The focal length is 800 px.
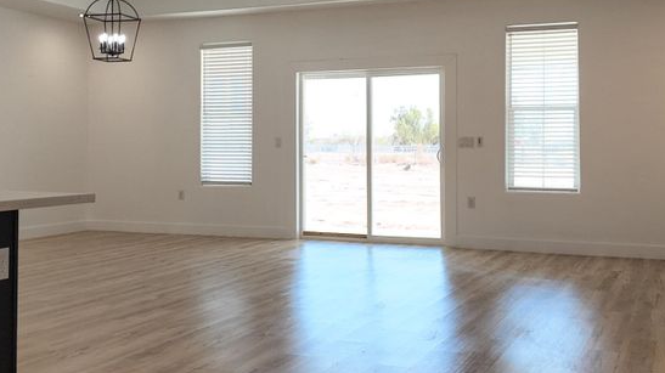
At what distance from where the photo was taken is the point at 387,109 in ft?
30.0

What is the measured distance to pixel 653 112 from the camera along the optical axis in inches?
311

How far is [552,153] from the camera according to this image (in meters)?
8.35

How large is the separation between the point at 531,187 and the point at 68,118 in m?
5.73

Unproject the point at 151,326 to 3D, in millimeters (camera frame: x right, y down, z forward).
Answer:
(-1107, 848, 4991)

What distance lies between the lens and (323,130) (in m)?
9.49

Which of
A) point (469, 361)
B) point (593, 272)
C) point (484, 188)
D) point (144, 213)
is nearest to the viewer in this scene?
point (469, 361)

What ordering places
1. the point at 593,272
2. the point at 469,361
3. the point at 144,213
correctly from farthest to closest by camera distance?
the point at 144,213, the point at 593,272, the point at 469,361

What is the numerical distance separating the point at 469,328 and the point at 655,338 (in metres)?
1.06

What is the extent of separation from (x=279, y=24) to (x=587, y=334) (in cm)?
581

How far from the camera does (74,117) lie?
1021cm

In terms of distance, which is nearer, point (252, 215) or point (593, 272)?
point (593, 272)

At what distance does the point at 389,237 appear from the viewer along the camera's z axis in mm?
9180

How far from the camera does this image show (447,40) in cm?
863

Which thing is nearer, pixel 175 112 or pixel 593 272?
pixel 593 272

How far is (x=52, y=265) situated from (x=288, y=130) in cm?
322

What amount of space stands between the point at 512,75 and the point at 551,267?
2183 mm

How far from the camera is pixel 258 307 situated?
219 inches

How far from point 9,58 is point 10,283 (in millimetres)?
6498

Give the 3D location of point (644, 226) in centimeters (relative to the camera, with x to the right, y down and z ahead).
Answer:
(306, 39, 797)

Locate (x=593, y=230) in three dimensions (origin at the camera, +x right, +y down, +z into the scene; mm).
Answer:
(2629, 432, 8172)

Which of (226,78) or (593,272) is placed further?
(226,78)

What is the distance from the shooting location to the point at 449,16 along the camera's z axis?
28.2ft
